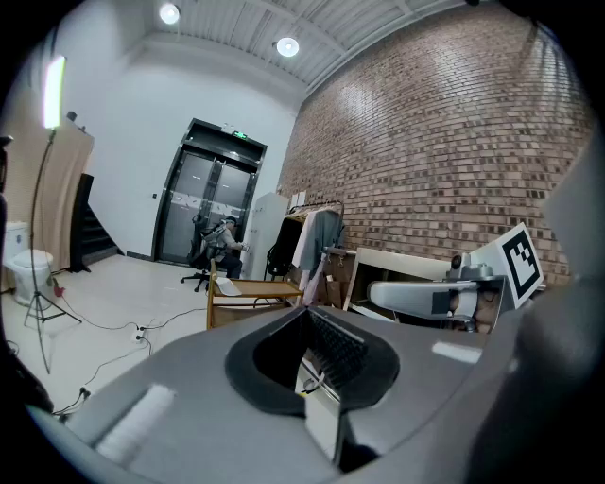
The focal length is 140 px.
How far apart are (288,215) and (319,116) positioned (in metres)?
2.326

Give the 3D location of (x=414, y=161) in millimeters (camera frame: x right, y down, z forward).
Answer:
(945, -660, 942)

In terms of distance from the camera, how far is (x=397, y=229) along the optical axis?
3.372 ft

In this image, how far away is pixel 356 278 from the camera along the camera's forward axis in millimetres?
724

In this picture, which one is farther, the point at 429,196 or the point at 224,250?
the point at 224,250

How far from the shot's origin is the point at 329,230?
129.6 centimetres

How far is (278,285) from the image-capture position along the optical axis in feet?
3.791

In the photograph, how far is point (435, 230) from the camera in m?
0.785

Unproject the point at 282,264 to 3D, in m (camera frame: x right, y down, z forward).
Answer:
(-0.290, 0.354, 1.954)

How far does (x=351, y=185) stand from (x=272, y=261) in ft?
4.508

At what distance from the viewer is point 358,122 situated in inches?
59.61

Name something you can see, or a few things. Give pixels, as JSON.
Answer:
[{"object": "cart", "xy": [256, 302]}]

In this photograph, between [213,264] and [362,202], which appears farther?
[362,202]

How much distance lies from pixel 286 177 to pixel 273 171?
0.639m

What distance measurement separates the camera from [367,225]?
1272mm

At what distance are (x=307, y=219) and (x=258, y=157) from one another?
117.85 inches

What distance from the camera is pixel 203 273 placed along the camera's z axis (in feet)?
6.824

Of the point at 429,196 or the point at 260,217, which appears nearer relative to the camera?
the point at 429,196
